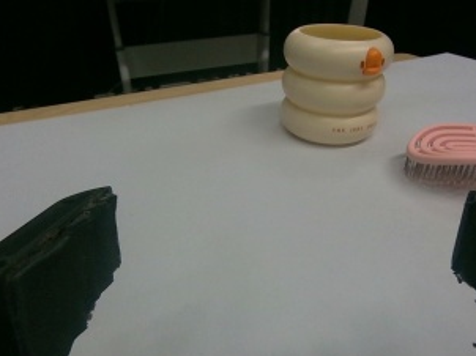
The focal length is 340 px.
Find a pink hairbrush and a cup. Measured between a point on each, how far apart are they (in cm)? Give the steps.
Pink hairbrush: at (464, 155), depth ≈ 27.1 cm
Cup: at (338, 55), depth ≈ 29.3 cm
Difference across the image ≈ 12.9 cm
Depth difference = 29.3 − 27.1 = 2.2 cm
Total distance = √(difference across the image² + depth difference²) = √(12.9² + 2.2²) = 13.1 cm
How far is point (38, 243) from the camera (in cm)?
6.3
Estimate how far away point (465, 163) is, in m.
0.271
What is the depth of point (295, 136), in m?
0.363
